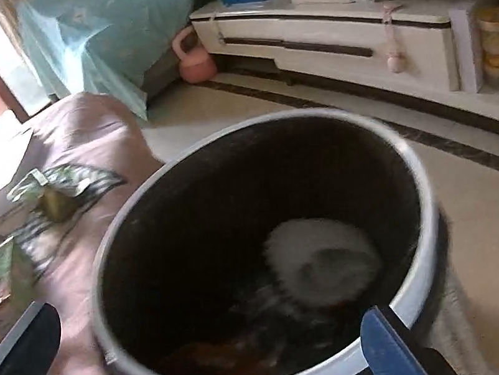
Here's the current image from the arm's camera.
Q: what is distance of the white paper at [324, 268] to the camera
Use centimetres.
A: 25.8 cm
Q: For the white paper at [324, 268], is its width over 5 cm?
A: yes
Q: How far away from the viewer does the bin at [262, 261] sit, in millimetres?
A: 305 mm
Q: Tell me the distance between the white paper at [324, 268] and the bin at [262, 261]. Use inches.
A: 2.4 in
